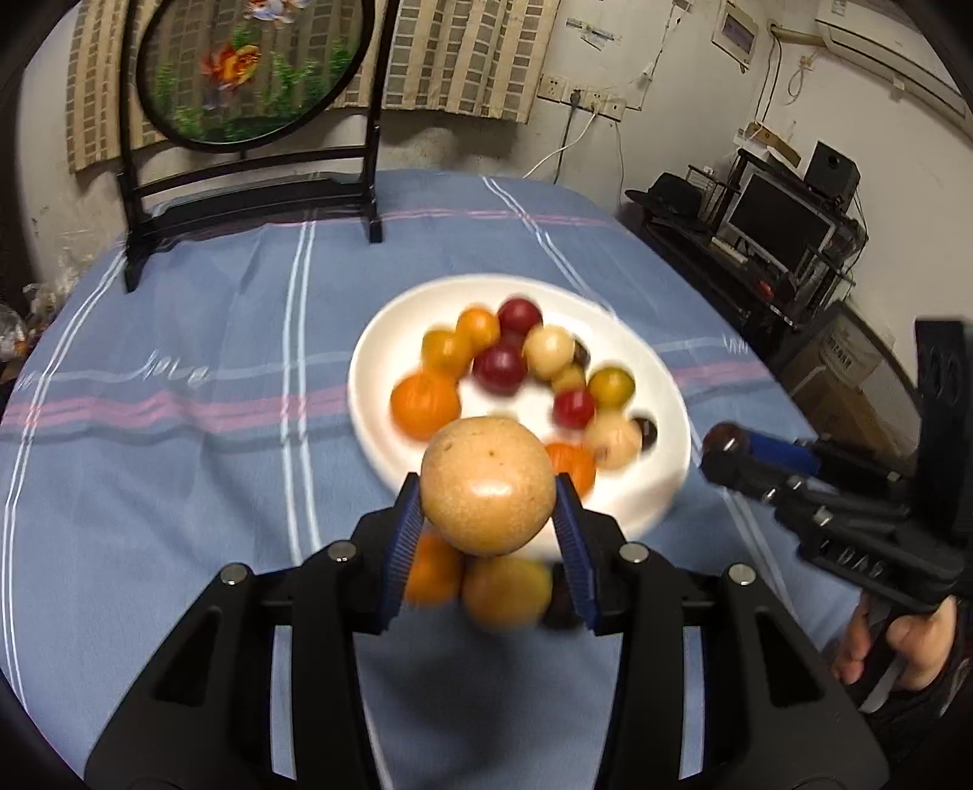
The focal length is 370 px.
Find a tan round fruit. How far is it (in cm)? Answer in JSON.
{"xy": [488, 473], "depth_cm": 10.4}
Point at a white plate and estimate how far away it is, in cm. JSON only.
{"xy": [637, 494], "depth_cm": 23.3}
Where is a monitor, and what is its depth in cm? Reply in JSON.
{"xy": [775, 220], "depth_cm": 100.2}
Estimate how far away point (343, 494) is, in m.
0.211
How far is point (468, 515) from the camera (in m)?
0.101
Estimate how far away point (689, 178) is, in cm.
117.8
